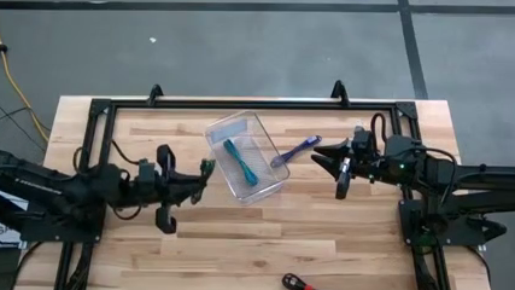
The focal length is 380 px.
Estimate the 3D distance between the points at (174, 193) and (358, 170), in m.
0.39
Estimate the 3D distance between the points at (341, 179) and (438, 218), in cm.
29.5
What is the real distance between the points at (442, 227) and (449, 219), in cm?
3.5
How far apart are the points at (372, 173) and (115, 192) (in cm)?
52.9
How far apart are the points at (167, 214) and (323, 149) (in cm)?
37.8
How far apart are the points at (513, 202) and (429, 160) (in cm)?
19.6
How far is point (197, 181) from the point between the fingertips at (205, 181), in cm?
1.8
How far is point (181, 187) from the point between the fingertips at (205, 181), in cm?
5.2
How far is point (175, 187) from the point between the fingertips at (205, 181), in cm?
6.4
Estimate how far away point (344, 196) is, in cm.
80.2
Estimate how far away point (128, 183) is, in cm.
80.5
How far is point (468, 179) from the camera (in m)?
0.76
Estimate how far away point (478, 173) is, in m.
0.75
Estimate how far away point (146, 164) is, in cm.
75.3
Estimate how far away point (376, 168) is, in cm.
80.4
